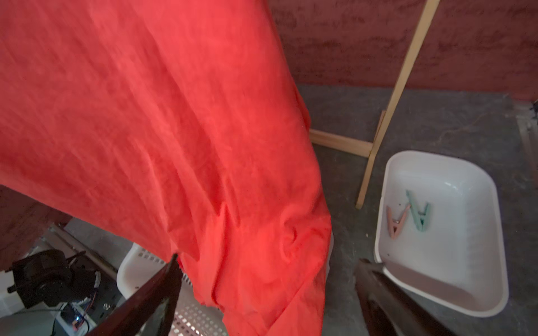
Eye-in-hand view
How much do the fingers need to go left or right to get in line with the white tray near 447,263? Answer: 32.3 centimeters to the right
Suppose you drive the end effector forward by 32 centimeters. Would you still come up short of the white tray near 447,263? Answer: no
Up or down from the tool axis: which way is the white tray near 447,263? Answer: down
